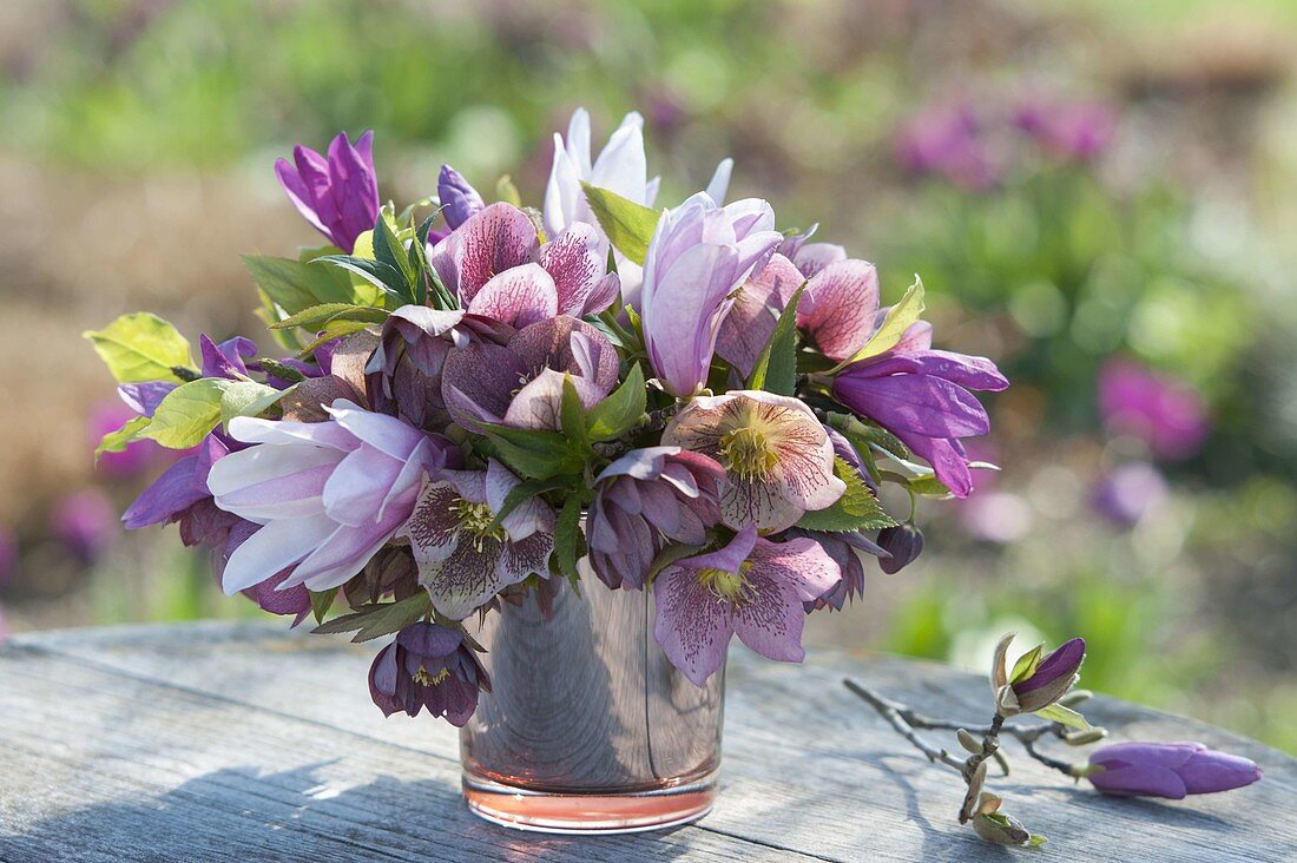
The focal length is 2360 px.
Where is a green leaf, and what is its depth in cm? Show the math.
Location: (379, 618)
Opposite edges: (311, 631), (430, 605)
Apparent size = √((430 − 311)² + (631 − 605)²) = 122 px
True size ≈ 4.1 cm
Distance from the camera = focal length × true size / apparent size = 2360 × 4.1 / 122 = 79.3 cm
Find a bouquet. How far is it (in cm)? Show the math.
Location: (547, 415)
Opposite edges: (106, 435), (982, 409)
Apparent size = √((982 − 106)² + (435 − 409)²) = 876 px
True size ≈ 28.7 cm
Distance from the camera = focal length × true size / apparent size = 2360 × 28.7 / 876 = 77.3 cm
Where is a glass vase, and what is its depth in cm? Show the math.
Location: (588, 720)
Opposite edges: (480, 627), (703, 814)
Apparent size = √((703 − 480)² + (814 − 627)²) = 291 px
True size ≈ 10.4 cm
Distance from the camera = focal length × true size / apparent size = 2360 × 10.4 / 291 = 84.3 cm
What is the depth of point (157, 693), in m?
1.038
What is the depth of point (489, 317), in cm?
76.4
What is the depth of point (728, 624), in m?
0.778
